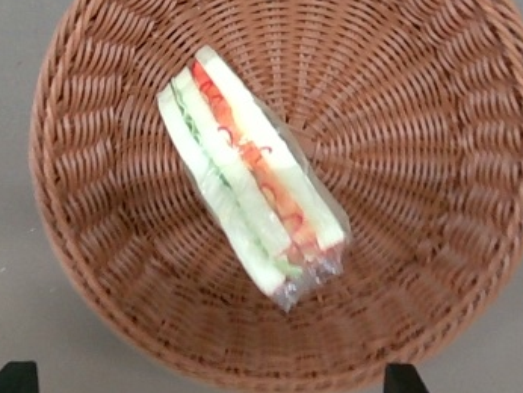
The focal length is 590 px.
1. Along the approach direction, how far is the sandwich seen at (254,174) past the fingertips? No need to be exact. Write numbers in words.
five inches
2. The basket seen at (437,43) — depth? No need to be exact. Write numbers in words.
fourteen inches
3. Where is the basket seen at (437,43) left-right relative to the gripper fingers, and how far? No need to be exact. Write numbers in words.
right: five inches
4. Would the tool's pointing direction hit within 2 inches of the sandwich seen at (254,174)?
yep
